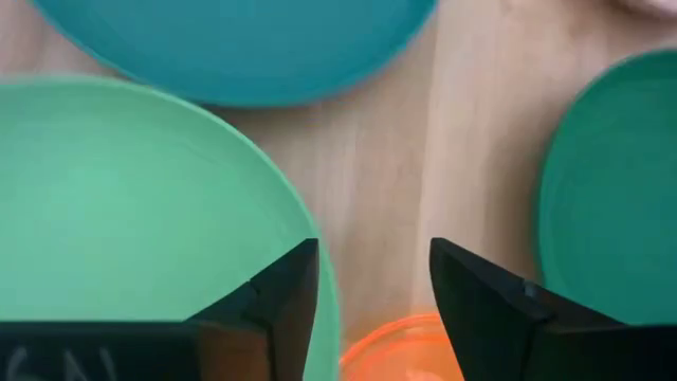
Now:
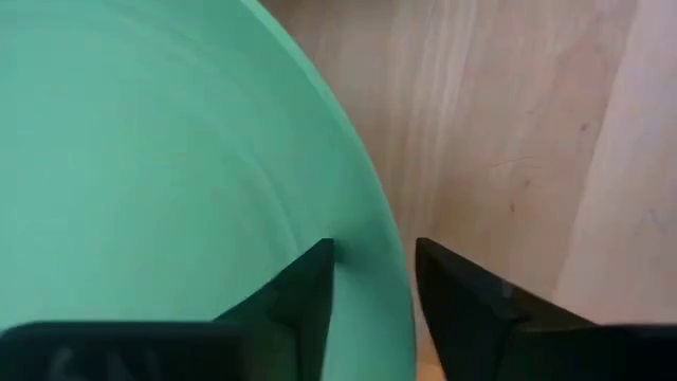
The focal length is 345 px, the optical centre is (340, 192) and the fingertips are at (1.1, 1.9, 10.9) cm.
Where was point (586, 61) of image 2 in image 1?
[410, 169]
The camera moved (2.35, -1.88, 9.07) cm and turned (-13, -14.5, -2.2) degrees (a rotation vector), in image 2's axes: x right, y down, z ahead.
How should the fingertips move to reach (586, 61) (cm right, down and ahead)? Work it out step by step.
In image 1: (410, 169)
Lens distortion: small
Corrected for the turn = (410, 169) rotated by (13, 14.5, 2.2) degrees = (517, 86)
Disparity in x = 517 - 586 = -69 px
Pixels from centre = 517 - 340 = 177 px
Depth = (focal length * move right - pixels from centre * move ahead) / disparity = (345 * 2.35 - 177 * 9.07) / (-69) = (810.75 - 1605.39) / (-69) = -794.64 / (-69) = 11.5 cm
Right of the camera = (x - centre x) * depth / focal length = (586 - 340) * 11.5 / 345 = 8.2 cm
Down from the camera = (y - centre y) * depth / focal length = (61 - 192) * 11.5 / 345 = -4.4 cm
From the fingertips = (right, down, depth) - fingertips = (8.2, -4.4, 11.5) - (1.1, 1.9, 10.9) = (7.1, -6.3, 0.6) cm
Between the fingers? no
